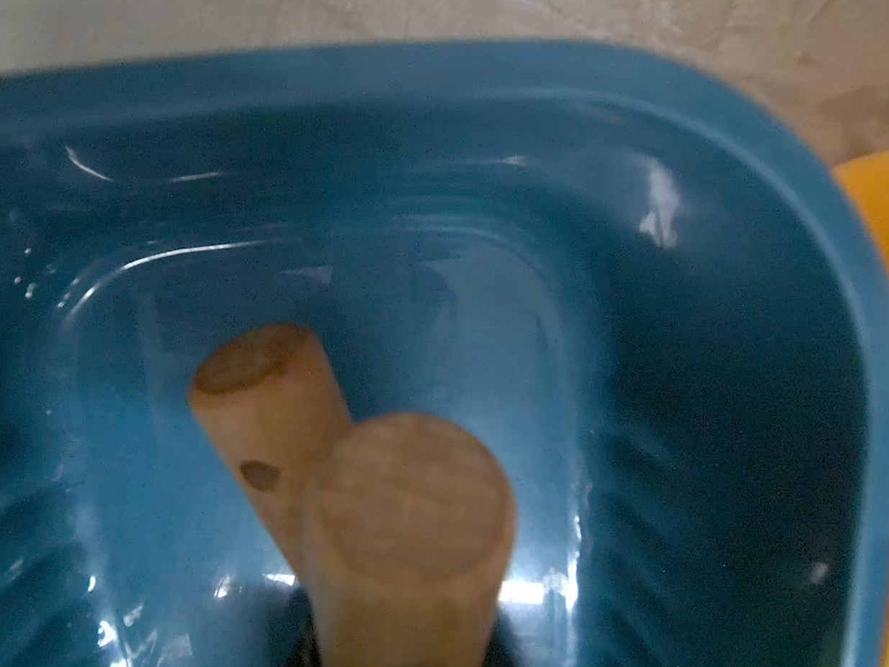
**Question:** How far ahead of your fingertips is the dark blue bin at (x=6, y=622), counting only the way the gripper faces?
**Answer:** 0.008 meters

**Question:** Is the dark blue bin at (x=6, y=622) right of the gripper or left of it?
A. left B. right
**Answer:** A

